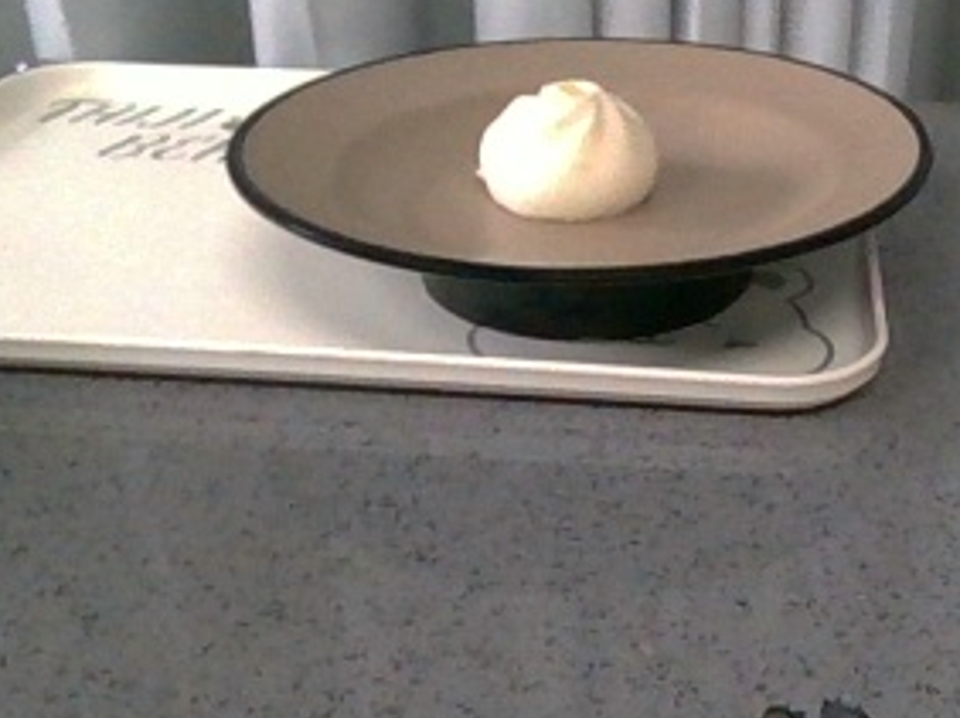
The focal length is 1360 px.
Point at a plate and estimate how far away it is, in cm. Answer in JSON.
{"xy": [788, 158], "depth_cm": 47.6}
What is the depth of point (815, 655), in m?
0.30
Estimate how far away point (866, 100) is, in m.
0.49
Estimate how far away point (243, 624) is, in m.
0.30
